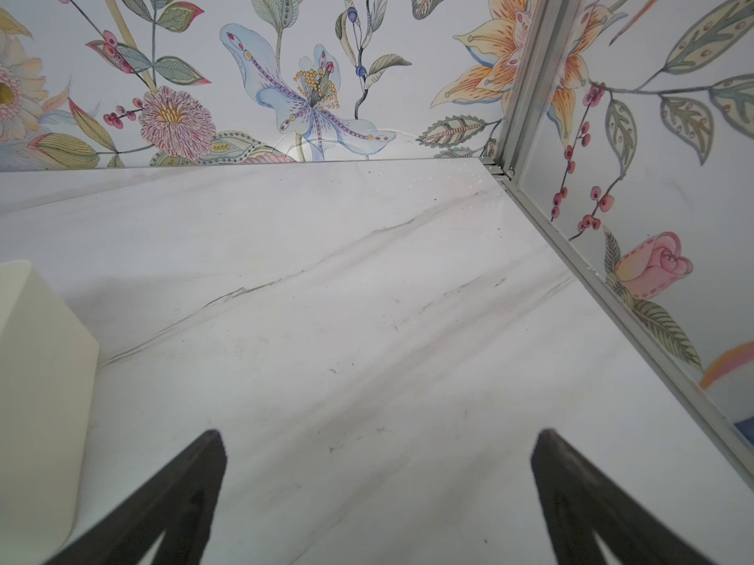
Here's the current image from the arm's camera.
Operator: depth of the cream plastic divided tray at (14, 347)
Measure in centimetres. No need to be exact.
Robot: 14 centimeters
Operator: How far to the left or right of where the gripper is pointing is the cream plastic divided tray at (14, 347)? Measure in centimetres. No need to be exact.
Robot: left by 16 centimeters
